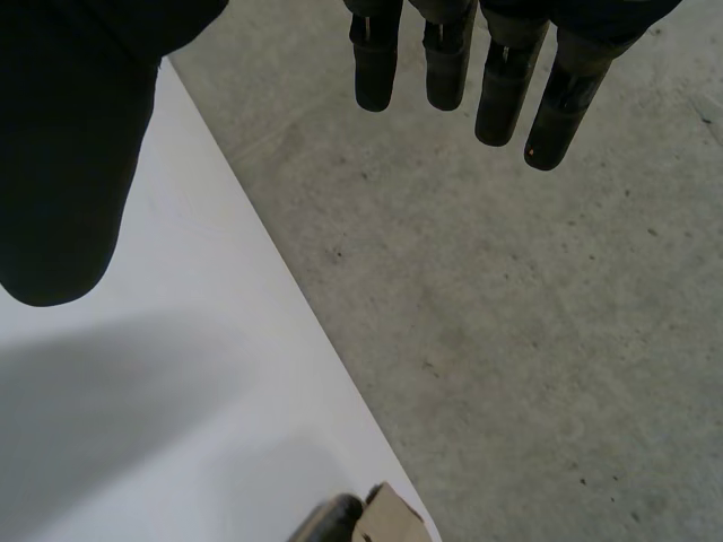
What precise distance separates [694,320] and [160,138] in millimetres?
685

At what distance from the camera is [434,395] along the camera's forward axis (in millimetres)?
627

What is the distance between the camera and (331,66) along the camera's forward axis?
2.105ft

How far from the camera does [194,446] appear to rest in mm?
300

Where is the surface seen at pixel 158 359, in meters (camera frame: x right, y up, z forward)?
(-0.141, -0.065, 0.315)

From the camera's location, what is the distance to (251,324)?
46.5 centimetres

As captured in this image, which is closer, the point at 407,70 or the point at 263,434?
the point at 263,434

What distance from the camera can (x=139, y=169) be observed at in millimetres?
430

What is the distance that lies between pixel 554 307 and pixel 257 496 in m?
0.440

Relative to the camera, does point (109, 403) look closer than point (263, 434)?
Yes

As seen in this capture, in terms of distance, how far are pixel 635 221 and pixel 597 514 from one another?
38.9 centimetres

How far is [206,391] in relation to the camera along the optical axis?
0.341m

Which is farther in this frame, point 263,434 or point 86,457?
point 263,434

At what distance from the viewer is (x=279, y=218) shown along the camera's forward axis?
0.667 metres

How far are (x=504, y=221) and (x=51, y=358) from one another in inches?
20.55

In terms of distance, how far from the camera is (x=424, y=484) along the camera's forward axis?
2.082ft

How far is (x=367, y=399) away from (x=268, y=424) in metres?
0.277

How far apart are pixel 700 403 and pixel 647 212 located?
24.9 cm

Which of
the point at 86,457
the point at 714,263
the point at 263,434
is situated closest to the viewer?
the point at 86,457

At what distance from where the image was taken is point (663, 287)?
1.835 ft

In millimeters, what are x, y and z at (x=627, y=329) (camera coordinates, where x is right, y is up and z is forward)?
(348, -80, 570)

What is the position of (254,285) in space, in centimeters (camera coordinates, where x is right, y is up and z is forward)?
(-12.1, -2.1, 52.7)

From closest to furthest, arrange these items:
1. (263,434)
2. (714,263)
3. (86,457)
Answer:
1. (86,457)
2. (263,434)
3. (714,263)
